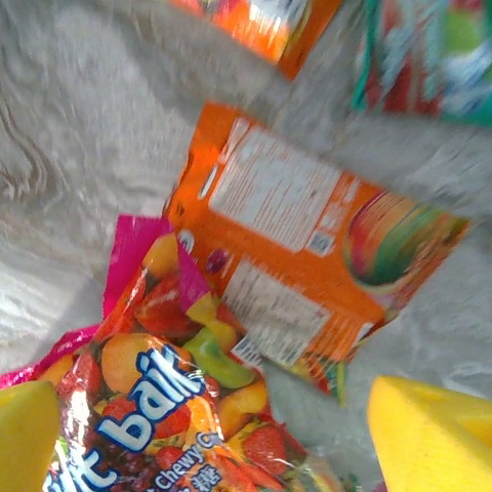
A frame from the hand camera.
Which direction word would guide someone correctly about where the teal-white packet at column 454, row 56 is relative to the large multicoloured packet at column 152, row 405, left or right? Right.
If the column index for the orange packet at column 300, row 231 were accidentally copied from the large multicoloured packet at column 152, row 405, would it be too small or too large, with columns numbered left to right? Too small.
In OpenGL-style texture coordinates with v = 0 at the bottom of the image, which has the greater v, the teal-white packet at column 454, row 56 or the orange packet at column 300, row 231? The teal-white packet.
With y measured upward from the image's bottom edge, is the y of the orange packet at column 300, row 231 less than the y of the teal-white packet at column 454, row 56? Yes.
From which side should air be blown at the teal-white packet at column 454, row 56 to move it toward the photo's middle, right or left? Right.
